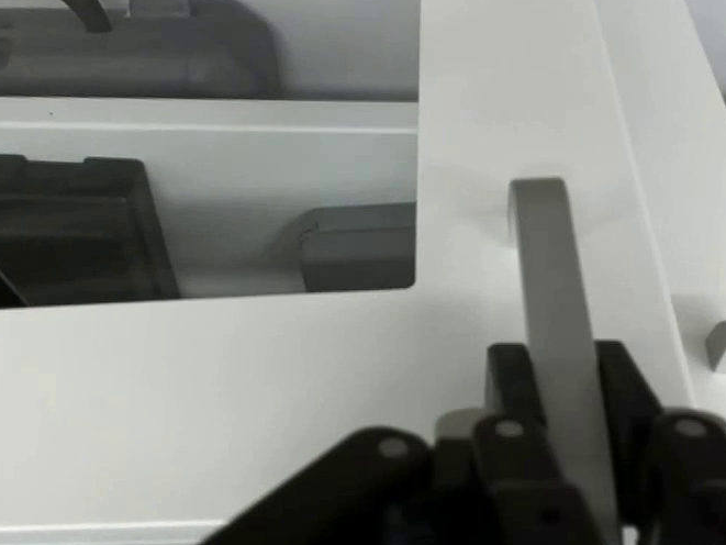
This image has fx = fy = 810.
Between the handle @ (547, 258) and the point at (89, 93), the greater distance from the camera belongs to the point at (89, 93).
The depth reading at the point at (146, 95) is 557 mm.
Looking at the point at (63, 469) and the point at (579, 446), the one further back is the point at (63, 469).
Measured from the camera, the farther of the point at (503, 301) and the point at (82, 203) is the point at (82, 203).
